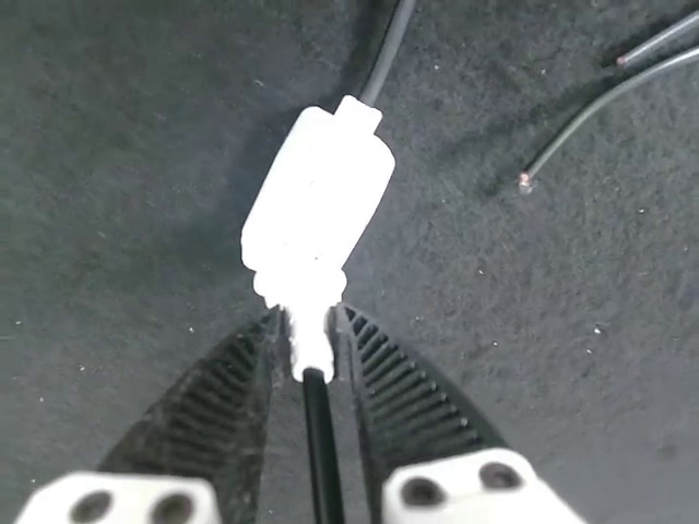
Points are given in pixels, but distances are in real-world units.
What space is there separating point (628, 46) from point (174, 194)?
14.4 cm

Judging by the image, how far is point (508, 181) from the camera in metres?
0.165

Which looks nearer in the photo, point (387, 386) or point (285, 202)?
point (387, 386)

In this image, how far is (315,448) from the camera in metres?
0.105

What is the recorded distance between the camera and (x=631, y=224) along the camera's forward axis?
0.182 m

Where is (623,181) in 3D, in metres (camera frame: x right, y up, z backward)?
(0.097, 0.025, -0.172)

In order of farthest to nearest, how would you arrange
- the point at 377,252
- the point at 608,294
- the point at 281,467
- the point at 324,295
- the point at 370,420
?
the point at 281,467, the point at 608,294, the point at 377,252, the point at 324,295, the point at 370,420

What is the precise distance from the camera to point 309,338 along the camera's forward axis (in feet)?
0.406

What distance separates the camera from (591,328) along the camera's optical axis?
20.6cm

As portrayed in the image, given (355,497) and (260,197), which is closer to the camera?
(260,197)

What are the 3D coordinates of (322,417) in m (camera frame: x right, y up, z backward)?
(-0.005, -0.036, -0.110)

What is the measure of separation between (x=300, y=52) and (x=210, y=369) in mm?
87

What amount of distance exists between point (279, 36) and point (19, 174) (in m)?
0.082

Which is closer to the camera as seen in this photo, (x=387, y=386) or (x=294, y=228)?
(x=387, y=386)

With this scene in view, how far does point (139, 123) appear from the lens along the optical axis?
5.45 inches

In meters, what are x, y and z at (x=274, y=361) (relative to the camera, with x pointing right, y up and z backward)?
(-0.016, -0.025, -0.115)

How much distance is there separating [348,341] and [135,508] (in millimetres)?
58

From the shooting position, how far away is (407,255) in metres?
0.174

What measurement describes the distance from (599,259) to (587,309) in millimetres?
24

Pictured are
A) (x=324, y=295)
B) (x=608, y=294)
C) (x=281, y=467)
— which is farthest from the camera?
(x=281, y=467)

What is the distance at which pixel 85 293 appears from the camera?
16.1cm

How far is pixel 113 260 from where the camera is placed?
0.157 metres

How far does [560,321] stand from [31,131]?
0.637 ft
